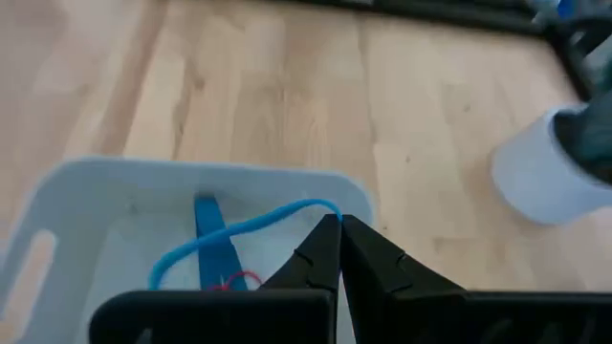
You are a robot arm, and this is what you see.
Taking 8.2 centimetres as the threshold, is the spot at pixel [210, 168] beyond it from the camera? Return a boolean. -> True
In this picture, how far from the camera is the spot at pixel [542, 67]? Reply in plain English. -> Roughly 42.5 centimetres.
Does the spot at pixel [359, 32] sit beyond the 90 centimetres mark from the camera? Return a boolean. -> False
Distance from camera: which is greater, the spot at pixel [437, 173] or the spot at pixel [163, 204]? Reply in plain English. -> The spot at pixel [437, 173] is farther.
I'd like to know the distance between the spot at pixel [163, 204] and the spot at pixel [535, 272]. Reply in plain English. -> Close to 33.0 centimetres.
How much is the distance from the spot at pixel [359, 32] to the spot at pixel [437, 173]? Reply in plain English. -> Somewhere around 20.9 centimetres.
